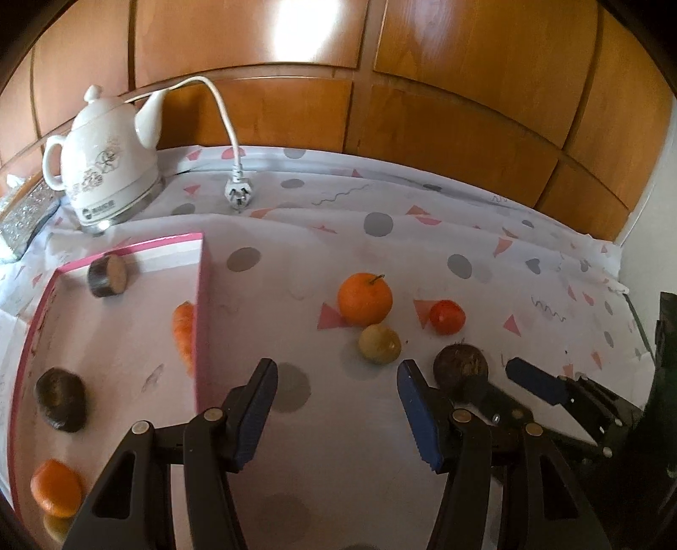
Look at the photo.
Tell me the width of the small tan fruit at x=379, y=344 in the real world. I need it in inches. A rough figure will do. 1
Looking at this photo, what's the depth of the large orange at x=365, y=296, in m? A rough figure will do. 0.17
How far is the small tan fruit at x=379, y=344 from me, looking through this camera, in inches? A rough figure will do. 6
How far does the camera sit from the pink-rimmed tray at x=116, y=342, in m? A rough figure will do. 0.14
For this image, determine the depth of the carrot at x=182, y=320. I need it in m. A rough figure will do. 0.14
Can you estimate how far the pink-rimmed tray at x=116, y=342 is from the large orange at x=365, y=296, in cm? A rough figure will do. 19
